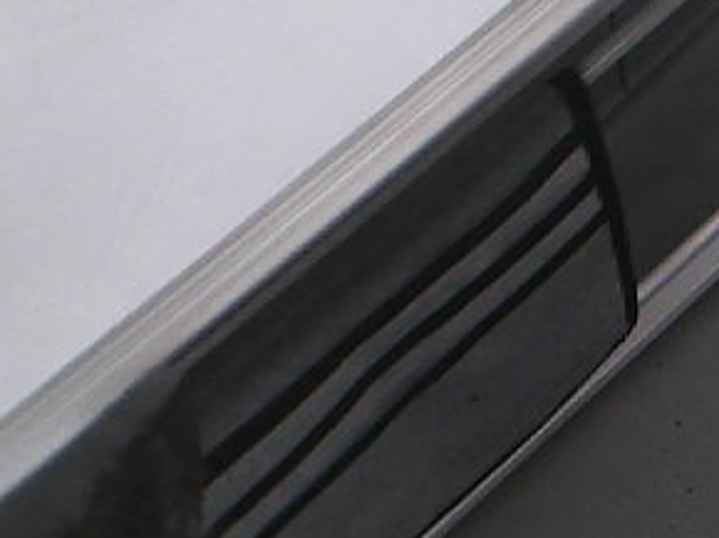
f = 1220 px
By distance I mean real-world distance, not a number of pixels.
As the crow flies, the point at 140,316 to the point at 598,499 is 840 millimetres.
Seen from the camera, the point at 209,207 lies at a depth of 355 millimetres.
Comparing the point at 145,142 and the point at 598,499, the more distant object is the point at 598,499.
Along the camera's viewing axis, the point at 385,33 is 355 millimetres out.
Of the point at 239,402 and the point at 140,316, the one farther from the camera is the point at 239,402.
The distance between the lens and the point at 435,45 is 362 millimetres.
